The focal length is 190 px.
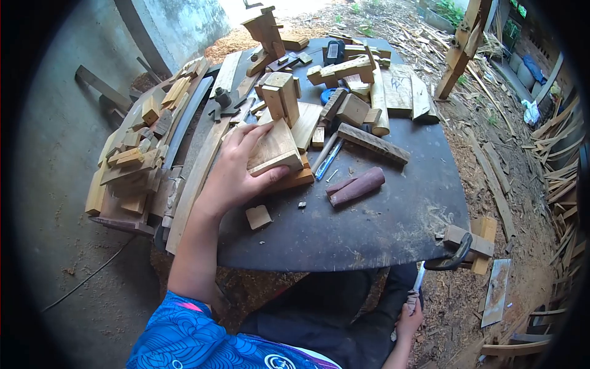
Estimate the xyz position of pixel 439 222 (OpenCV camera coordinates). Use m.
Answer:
(0.253, 0.063, 0.282)

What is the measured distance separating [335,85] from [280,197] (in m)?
0.304

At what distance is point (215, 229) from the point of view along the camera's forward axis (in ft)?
0.894

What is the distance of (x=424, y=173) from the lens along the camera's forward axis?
32.2 cm

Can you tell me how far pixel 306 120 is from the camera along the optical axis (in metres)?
0.364

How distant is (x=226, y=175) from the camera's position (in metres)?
0.258

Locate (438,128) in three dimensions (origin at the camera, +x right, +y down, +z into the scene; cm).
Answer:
(33.0, -14.6, 35.8)

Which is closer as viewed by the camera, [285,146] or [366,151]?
[285,146]

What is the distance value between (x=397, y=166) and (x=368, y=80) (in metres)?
0.211

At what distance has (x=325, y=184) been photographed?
33.9cm

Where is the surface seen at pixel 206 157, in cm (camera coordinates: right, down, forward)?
(-22.2, -7.1, 38.6)

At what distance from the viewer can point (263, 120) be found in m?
0.375

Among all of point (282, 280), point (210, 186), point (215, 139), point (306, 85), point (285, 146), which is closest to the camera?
point (210, 186)

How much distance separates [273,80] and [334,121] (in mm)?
168

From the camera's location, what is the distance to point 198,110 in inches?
22.48

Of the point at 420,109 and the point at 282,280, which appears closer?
the point at 420,109

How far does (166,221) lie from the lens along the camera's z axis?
1.067 ft

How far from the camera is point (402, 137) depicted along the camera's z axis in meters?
0.359

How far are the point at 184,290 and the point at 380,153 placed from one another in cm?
44.4

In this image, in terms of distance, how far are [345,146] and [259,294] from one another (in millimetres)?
931

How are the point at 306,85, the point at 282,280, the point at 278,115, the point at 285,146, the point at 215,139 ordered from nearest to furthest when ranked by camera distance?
the point at 285,146 < the point at 278,115 < the point at 215,139 < the point at 306,85 < the point at 282,280

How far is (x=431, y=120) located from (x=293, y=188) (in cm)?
36.5

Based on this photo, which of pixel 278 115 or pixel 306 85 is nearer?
pixel 278 115
